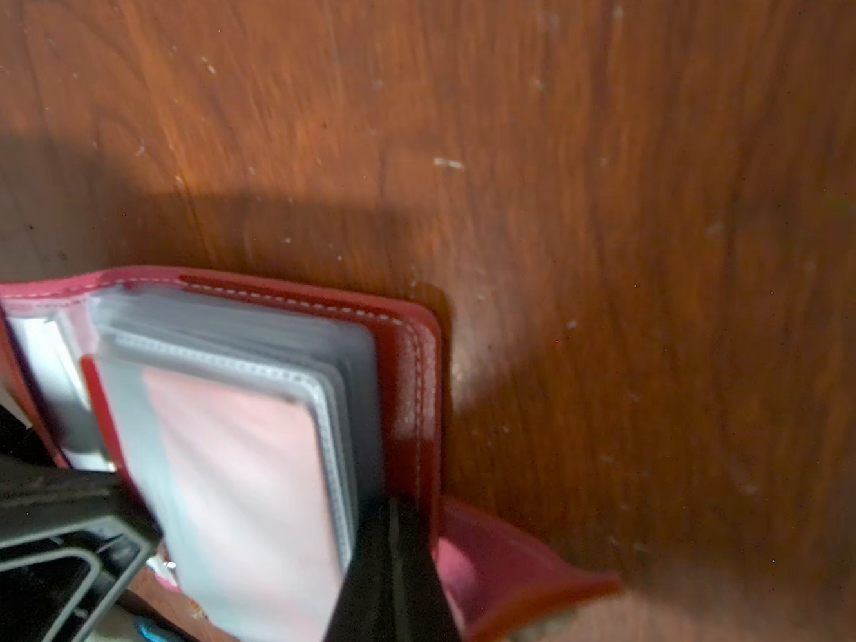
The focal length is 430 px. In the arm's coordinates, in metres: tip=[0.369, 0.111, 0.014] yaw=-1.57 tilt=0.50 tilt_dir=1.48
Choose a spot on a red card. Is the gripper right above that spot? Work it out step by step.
Red card: at (251, 487)
Spot straight below the gripper: (398, 497)
Offset right in the image: about -0.020 m
Offset up in the image: about 0.016 m
Image right, in the arm's axes = (cos(yaw), sin(yaw)) = (cos(-1.57), sin(-1.57)) = (0.001, -1.000)
Image up, in the arm's axes = (-sin(yaw), cos(yaw)) = (1.000, 0.001)
Move = offset right * image right + offset up * image up = -0.020 * (0.001, -1.000) + 0.016 * (1.000, 0.001) = (0.016, 0.020) m
Goal = tip + move = (0.369, 0.111) + (0.016, 0.020) = (0.385, 0.131) m
Length of the move = sqrt(0.016^2 + 0.020^2) = 0.026 m
Lined up (within 0.02 m)? 0.026 >= 0.02, so no
